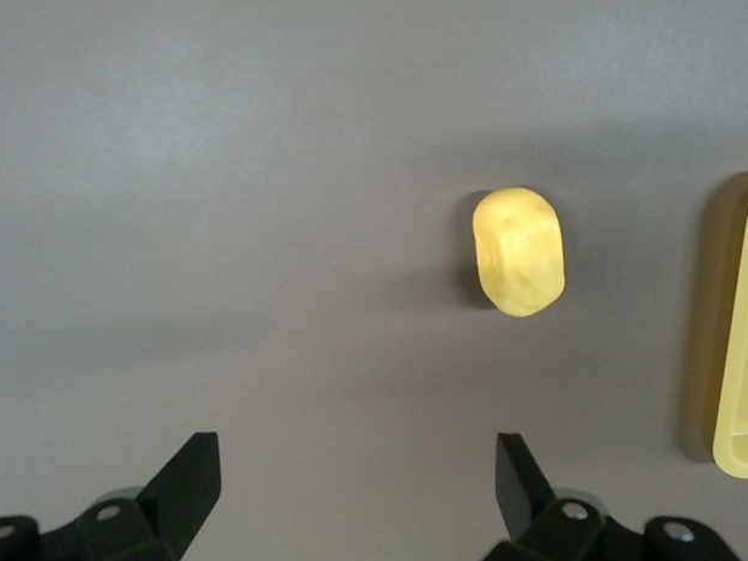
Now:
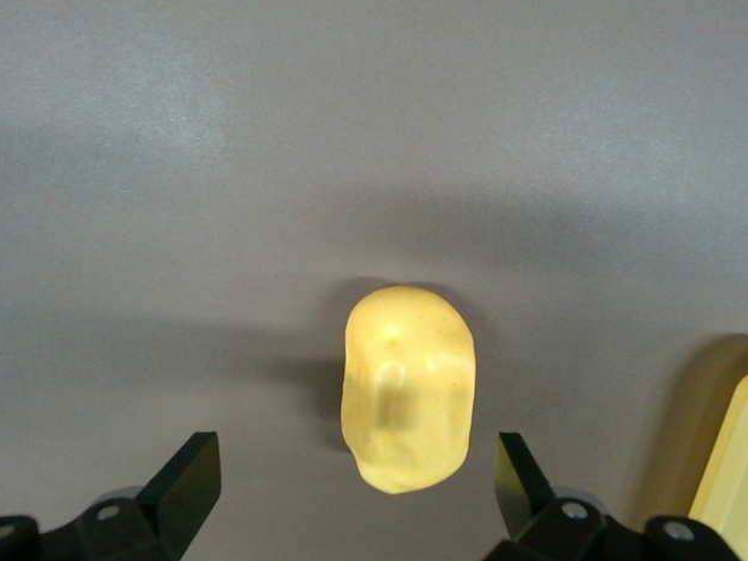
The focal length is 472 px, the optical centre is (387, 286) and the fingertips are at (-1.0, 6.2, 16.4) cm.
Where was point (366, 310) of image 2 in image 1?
[485, 206]
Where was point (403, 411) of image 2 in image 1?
[521, 259]
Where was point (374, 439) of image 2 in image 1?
[507, 279]
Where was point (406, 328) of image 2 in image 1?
[513, 210]
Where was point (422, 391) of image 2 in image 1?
[530, 245]
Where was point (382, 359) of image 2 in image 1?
[503, 230]
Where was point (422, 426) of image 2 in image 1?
[534, 266]
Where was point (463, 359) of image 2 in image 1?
[551, 221]
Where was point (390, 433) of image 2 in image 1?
[516, 274]
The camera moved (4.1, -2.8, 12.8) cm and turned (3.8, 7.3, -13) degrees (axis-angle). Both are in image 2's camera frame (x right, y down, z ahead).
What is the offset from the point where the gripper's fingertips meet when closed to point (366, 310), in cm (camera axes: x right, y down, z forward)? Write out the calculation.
In image 1: (485, 206)
Lens distortion: small
Without the rotation = (485, 206) rotated by (-3.8, -7.3, 13) degrees = (435, 256)
Parallax in x = 435 - 366 = 69 px
Pixels from centre = 435 - 387 = 48 px
Depth = (focal length * move right - pixels from centre * move ahead) / parallax = (472 * 4.1 - 48 * 12.8) / 69 = (1935.2 - 614.4) / 69 = 1320.8 / 69 = 19.1 cm
Right of the camera = (x - centre x) * depth / focal length = (366 - 387) * 19.1 / 472 = -0.8 cm
Down from the camera = (y - centre y) * depth / focal length = (310 - 286) * 19.1 / 472 = 1.0 cm
From the fingertips = (right, down, depth) - fingertips = (-0.8, 1.0, 19.1) - (-1.0, 6.2, 16.4) = (0.2, -5.2, 2.7) cm
Would the fingertips close on that exact spot? no
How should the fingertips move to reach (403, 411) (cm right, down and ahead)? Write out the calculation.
In image 1: (521, 259)
Lens distortion: small
Without the rotation = (521, 259) rotated by (-3.8, -7.3, 13) degrees = (458, 314)
Parallax in y = 314 - 411 = -97 px
Pixels from centre = 314 - 286 = 28 px
Depth = (focal length * move down - pixels from centre * move ahead) / parallax = (472 * (-2.8) - 28 * 12.8) / (-97) = (-1321.6 - 358.4) / (-97) = -1680 / (-97) = 17.3 cm
Right of the camera = (x - centre x) * depth / focal length = (403 - 387) * 17.3 / 472 = 0.6 cm
Down from the camera = (y - centre y) * depth / focal length = (411 - 286) * 17.3 / 472 = 4.6 cm
From the fingertips = (right, down, depth) - fingertips = (0.6, 4.6, 17.3) - (-1.0, 6.2, 16.4) = (1.6, -1.6, 0.9) cm
Would the fingertips close on that exact spot? maybe
